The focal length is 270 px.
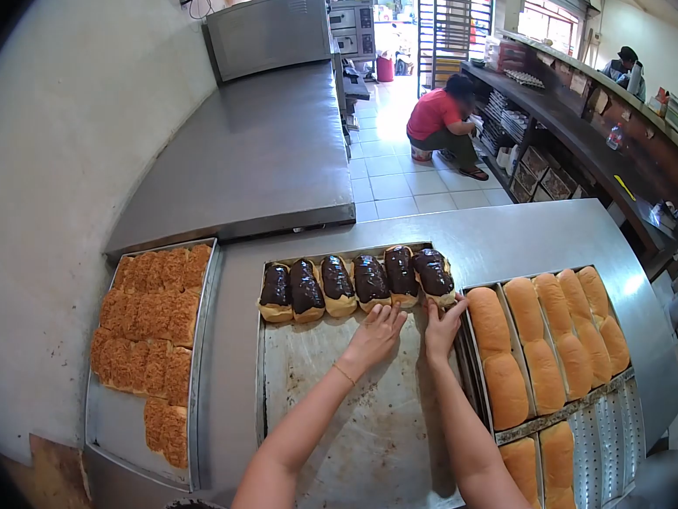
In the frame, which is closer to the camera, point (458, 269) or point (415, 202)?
point (458, 269)

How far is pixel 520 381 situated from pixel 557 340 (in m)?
0.133

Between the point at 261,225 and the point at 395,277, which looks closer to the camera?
the point at 395,277

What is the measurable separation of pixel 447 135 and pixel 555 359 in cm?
183.4

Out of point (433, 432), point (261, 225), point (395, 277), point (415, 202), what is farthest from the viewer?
point (415, 202)

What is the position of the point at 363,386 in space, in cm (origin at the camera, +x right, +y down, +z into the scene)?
(4.2, 24.9, 46.4)

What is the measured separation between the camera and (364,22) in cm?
256.9

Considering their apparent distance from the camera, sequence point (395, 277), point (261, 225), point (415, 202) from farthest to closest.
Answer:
point (415, 202) → point (261, 225) → point (395, 277)

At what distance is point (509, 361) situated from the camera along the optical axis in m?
0.360

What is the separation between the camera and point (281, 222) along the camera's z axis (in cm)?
69.2

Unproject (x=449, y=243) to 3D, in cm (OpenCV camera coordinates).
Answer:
(27.4, -2.6, 63.3)

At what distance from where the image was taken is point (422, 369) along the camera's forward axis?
462 millimetres

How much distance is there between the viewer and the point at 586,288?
1.333 feet

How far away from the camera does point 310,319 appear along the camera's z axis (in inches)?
21.18

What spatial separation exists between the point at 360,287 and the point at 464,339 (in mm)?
234

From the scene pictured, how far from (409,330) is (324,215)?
34.4 centimetres

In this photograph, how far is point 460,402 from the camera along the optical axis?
34.1 centimetres

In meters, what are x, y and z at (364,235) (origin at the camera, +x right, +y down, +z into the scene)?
(0.065, -0.048, 0.680)

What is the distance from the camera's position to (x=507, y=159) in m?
1.703

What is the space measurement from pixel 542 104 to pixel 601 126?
53.8 cm

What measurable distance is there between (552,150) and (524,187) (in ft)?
1.145

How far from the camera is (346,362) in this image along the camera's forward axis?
406mm

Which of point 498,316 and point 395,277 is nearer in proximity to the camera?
point 498,316
